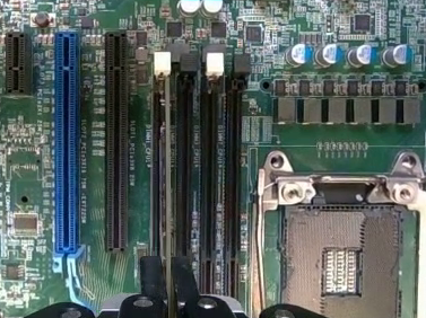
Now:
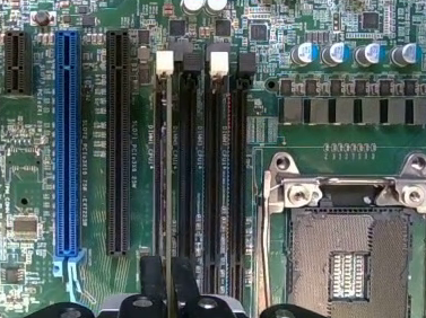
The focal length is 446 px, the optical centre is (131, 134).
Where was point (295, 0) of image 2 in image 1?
[289, 2]
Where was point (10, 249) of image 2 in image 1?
[11, 246]
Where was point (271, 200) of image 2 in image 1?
[265, 197]
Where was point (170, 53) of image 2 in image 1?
[167, 54]
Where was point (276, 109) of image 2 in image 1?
[270, 109]
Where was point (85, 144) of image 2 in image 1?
[84, 143]
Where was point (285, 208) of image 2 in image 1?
[279, 205]
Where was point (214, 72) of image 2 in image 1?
[210, 73]
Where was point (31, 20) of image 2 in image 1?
[31, 22]
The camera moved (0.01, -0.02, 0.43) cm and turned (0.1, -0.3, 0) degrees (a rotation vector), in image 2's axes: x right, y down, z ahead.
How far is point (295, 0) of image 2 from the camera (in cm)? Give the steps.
Same point in image 1: (289, 2)
Lens distortion: small
With the camera's turn undone = (289, 2) rotated by (-0.1, 0.3, 0) degrees = (292, 3)
Disparity in x = 292 - 295 = -3 px, too small to triangulate
Depth ≈ 18.2 cm
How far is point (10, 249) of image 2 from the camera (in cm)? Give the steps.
Same point in image 1: (11, 246)
Lens distortion: small
With the camera's turn undone = (11, 246) rotated by (-0.1, 0.3, 0) degrees = (13, 247)
Disparity in x = 13 - 10 = 3 px, too small to triangulate
Depth ≈ 18.8 cm
